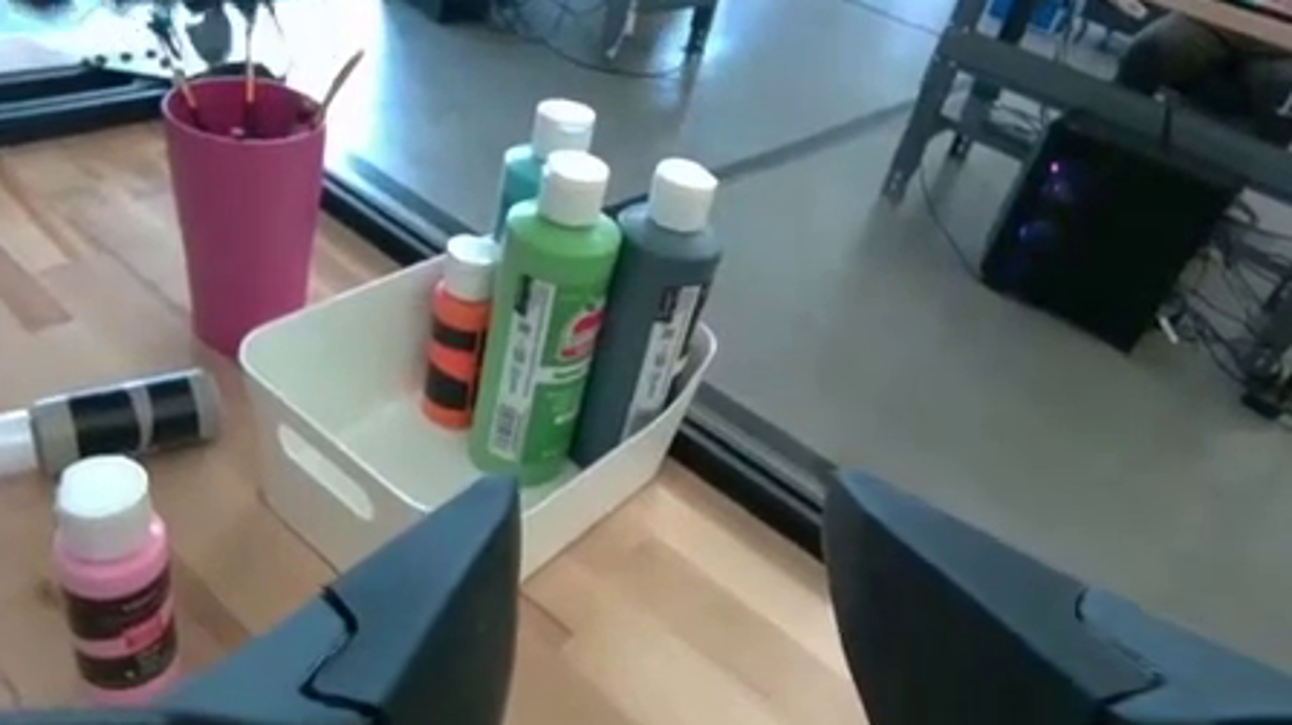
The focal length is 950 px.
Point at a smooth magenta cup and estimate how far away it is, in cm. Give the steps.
Location: (247, 151)
Endpoints: (179, 223), (317, 205)
Apparent size = √((317 - 179)² + (223 - 205)²) = 139 px
True size ≈ 6.7 cm
Depth = focal length × true size / apparent size = 950 × 6.7 / 139 = 45.8 cm
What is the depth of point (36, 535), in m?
0.39
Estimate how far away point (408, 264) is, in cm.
60.6
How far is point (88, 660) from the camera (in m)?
0.32
